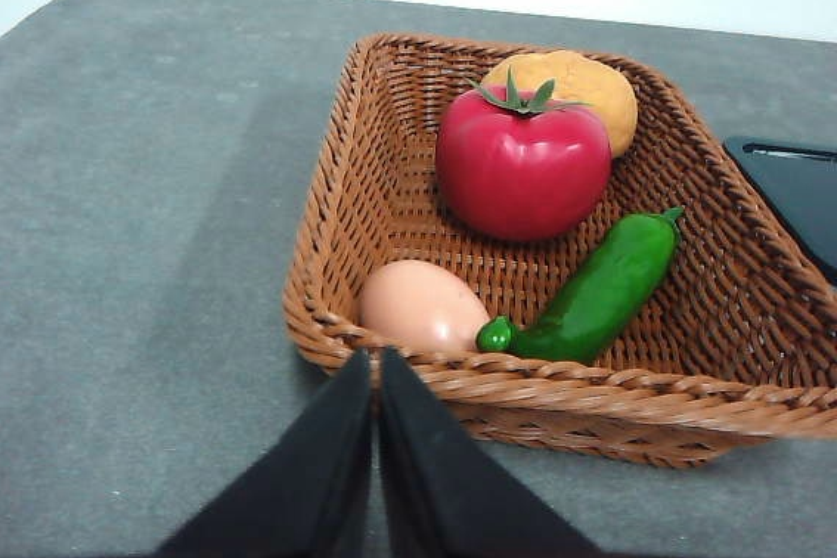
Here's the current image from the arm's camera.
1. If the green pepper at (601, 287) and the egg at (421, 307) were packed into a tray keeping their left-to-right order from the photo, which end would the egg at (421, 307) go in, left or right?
Left.
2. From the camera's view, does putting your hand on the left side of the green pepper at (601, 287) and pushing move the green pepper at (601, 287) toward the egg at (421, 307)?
No.
